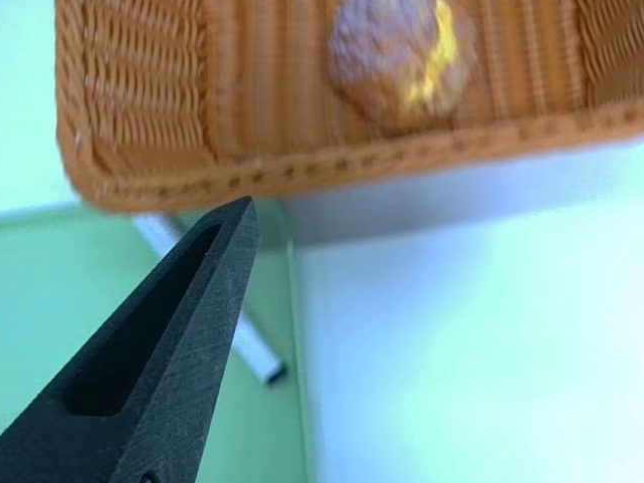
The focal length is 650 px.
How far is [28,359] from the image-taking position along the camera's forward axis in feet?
1.324

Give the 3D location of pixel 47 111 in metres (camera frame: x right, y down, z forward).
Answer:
(-0.165, -0.080, 0.438)

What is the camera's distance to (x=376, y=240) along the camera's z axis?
36.9cm

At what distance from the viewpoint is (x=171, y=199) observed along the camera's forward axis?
307mm

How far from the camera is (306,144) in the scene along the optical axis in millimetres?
380

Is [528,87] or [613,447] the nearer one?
[613,447]

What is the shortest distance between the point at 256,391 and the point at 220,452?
0.122 feet

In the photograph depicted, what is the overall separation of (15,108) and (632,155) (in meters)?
0.376

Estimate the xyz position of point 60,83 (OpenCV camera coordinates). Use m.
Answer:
(-0.120, -0.074, 0.333)

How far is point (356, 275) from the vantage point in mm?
367

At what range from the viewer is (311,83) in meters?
0.386

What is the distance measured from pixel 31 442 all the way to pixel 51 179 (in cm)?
37.9

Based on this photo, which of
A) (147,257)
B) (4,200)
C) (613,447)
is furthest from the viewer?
(4,200)

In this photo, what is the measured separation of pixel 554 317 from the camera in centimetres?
33.4

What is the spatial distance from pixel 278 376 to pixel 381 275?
7.8 cm

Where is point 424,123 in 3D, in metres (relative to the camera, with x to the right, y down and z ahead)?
(0.056, -0.063, 0.346)

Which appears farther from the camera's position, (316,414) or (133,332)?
(316,414)

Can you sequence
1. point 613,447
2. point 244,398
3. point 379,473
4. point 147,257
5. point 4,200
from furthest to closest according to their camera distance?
1. point 4,200
2. point 147,257
3. point 244,398
4. point 379,473
5. point 613,447

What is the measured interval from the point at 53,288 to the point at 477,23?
11.42 inches

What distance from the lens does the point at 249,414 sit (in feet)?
1.195

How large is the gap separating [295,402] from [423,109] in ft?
0.557

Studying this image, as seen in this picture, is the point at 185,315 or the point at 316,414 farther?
the point at 316,414

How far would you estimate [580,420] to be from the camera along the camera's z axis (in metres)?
0.320
